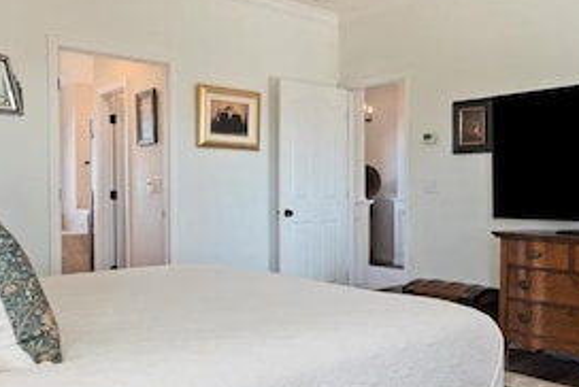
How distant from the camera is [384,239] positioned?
7686mm

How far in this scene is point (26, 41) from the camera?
4103mm

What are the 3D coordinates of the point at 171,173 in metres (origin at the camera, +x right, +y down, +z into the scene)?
(-0.86, -0.16, 4.77)

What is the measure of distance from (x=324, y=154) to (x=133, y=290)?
3.13 m

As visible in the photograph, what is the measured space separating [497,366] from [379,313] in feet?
1.44

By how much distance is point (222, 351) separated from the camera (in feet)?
4.95

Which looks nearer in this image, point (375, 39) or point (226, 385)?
point (226, 385)

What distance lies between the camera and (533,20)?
3.99 m

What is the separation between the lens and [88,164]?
749 centimetres

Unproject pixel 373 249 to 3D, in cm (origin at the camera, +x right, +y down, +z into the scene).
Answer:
(109, 71, 768)

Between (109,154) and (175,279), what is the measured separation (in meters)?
3.89

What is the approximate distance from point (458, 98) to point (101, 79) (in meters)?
3.78

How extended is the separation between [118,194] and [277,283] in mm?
3914

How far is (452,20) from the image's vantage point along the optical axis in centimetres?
456

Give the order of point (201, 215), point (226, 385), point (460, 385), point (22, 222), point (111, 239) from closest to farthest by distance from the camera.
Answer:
1. point (226, 385)
2. point (460, 385)
3. point (22, 222)
4. point (201, 215)
5. point (111, 239)

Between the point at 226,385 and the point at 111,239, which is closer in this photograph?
the point at 226,385

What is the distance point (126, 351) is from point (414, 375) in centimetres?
77

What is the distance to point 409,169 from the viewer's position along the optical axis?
16.1ft

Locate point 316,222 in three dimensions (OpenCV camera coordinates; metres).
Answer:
(0.26, 0.25, 5.36)

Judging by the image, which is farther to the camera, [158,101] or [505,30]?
[158,101]

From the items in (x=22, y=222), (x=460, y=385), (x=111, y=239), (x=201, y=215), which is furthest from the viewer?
(x=111, y=239)

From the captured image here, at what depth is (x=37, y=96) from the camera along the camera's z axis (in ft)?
13.6

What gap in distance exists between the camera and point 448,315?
192cm
